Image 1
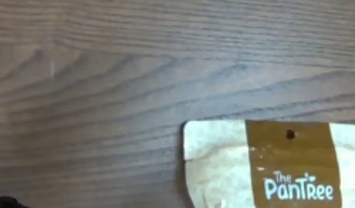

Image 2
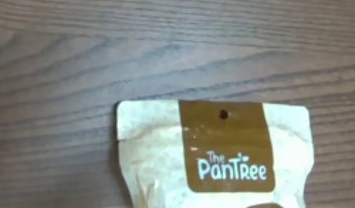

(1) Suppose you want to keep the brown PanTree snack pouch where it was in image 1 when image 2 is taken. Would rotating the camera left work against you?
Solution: no
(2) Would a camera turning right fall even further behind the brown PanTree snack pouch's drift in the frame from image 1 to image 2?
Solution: yes
